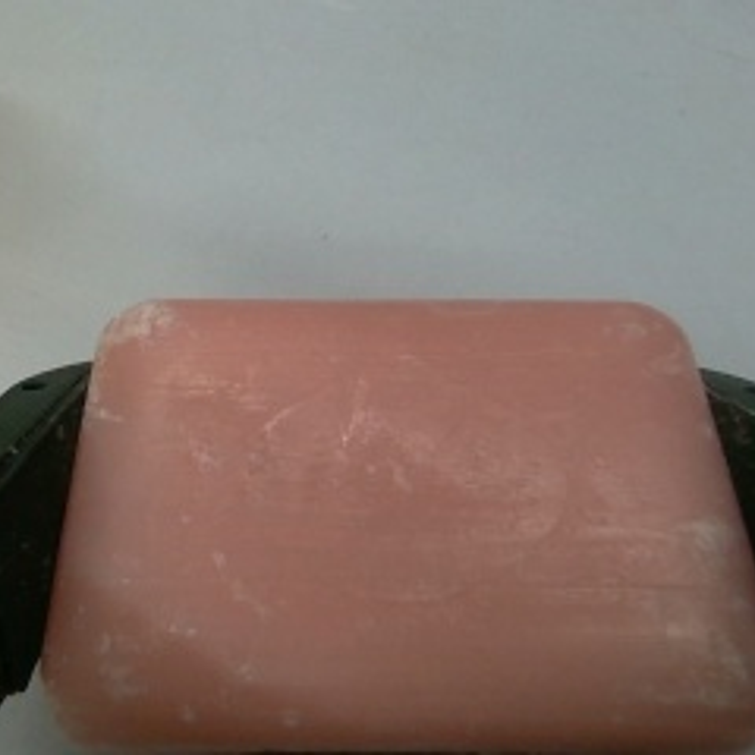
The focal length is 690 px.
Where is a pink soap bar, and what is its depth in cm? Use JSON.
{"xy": [404, 555], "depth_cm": 7.0}
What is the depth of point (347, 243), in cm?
12.7
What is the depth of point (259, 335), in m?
0.083
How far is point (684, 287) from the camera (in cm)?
12.1
